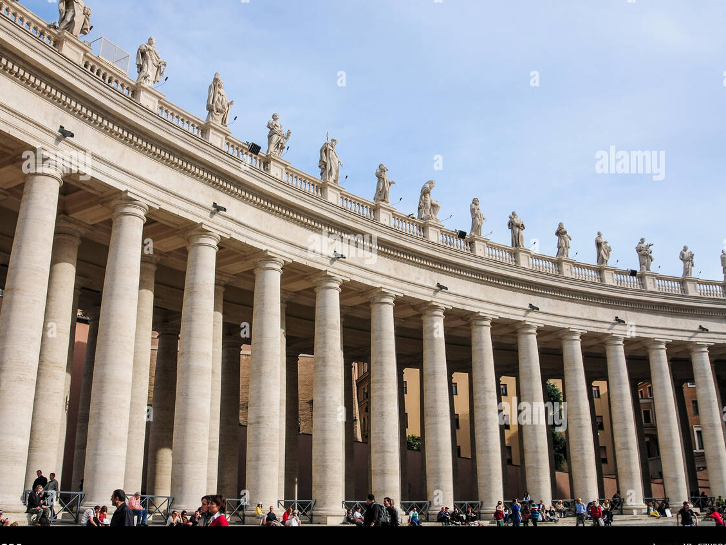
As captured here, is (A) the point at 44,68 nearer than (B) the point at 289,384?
Yes

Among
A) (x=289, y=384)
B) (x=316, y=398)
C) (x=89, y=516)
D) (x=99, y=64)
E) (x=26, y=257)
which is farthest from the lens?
(x=289, y=384)

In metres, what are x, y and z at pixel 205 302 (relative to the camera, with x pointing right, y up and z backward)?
(-7.50, -1.43, -32.03)

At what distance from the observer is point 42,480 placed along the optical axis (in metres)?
23.8

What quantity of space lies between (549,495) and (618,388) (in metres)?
11.0

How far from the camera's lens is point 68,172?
90.1 ft

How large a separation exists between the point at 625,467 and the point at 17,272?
4311 centimetres

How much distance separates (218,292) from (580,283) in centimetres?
2886

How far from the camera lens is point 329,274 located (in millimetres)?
39208

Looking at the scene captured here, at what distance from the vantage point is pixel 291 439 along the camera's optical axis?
47.6 metres

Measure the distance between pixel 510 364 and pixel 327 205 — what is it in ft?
99.6

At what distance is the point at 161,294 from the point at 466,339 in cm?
2596

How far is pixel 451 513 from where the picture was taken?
39.8 meters

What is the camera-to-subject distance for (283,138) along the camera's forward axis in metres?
38.9

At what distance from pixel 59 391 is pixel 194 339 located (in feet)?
20.3

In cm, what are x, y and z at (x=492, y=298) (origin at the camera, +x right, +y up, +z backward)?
(923, -186, -4851)

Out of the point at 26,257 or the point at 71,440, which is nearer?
the point at 26,257

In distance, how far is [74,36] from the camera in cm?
2860

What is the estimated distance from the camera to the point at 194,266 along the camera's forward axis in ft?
107

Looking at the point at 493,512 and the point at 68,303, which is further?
the point at 493,512

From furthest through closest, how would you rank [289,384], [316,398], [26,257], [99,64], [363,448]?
[363,448] → [289,384] → [316,398] → [99,64] → [26,257]

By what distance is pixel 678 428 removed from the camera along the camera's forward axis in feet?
174

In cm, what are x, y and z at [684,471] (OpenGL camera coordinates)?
(2461, -1526, -5252)
